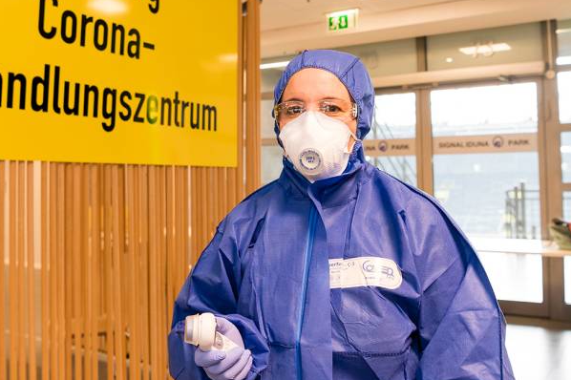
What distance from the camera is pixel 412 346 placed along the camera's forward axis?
1257 mm

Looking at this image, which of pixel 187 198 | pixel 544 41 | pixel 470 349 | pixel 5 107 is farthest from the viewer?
pixel 544 41

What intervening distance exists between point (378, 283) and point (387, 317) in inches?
2.8

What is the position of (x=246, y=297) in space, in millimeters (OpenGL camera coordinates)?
(-87, -238, -1278)

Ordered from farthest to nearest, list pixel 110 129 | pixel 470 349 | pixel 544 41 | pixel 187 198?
pixel 544 41
pixel 187 198
pixel 110 129
pixel 470 349

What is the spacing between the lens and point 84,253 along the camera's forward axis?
7.76 feet

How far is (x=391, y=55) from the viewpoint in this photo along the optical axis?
702cm

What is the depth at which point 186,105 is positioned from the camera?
2.87 m

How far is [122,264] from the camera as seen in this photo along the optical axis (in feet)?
8.43

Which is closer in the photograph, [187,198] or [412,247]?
[412,247]

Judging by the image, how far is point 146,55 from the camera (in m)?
2.59

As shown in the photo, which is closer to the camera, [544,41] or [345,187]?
[345,187]

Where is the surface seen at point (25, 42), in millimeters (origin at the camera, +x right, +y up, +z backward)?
(-966, 547, -2031)

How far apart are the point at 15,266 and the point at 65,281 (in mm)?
230

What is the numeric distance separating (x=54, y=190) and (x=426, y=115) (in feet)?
17.8

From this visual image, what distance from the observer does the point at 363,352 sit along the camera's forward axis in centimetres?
118

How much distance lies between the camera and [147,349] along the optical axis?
2.69 m

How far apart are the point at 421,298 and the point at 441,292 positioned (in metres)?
0.04

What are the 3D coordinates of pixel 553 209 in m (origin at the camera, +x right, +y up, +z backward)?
(2.80, -0.20, -6.17)

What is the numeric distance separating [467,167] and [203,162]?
14.8 ft

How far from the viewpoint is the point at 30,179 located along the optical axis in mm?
2127

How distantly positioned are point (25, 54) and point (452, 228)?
1635mm

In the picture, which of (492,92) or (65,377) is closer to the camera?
(65,377)
